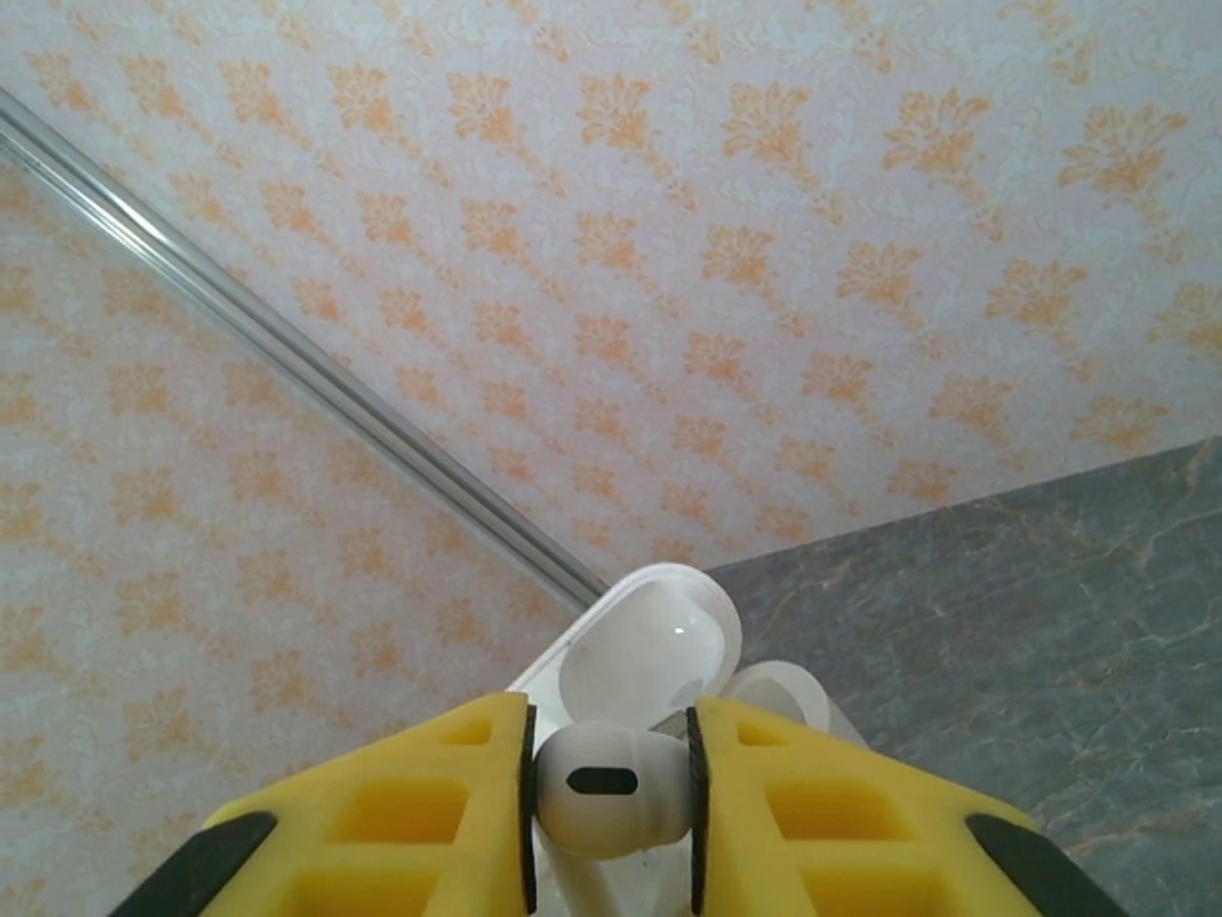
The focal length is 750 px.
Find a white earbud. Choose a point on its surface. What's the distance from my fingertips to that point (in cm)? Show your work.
Where the fingertips would meet: at (621, 733), depth ~ 9.3 cm
White earbud: at (613, 784), depth ~ 7.9 cm
Ahead = object depth - fingertip depth = 7.9 - 9.3 = -1.4 cm
Right of the fingertips ~ -0.1 cm
Down from the fingertips ~ 0.0 cm
Straight-line distance = sqrt(ahead**2 + right**2 + down**2) = sqrt((-1.4)**2 + (-0.1)**2 + 0.0**2) = 1.4 cm
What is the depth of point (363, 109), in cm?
52.6
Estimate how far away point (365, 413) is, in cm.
76.5
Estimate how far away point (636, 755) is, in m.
0.081
